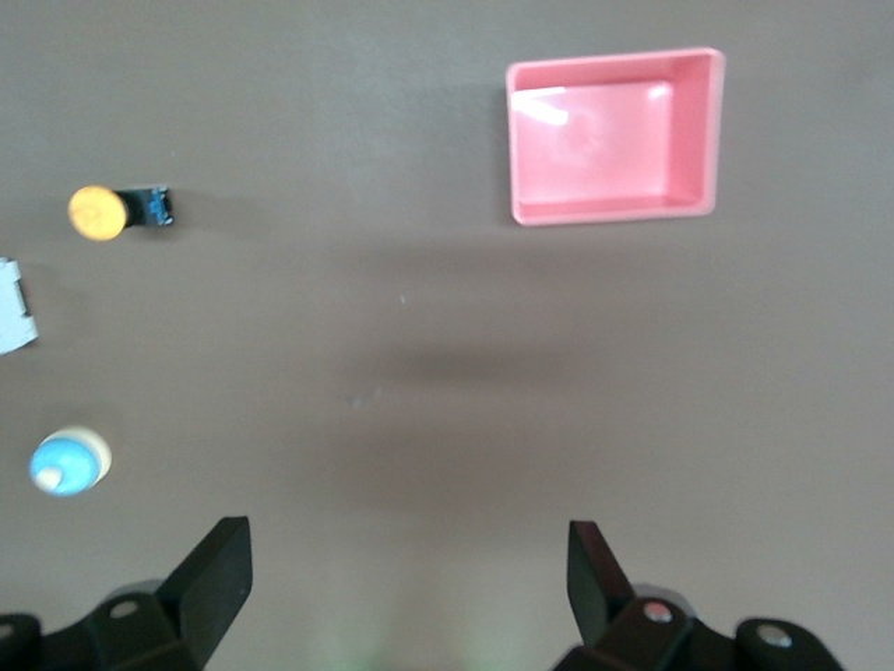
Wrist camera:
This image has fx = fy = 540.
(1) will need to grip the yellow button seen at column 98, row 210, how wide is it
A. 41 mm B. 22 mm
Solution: A
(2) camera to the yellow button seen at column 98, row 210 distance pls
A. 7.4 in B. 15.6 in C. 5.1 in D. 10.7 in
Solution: B
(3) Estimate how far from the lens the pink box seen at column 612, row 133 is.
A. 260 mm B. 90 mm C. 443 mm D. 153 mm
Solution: C
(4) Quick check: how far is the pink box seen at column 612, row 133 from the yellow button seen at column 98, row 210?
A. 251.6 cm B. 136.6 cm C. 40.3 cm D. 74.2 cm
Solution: C
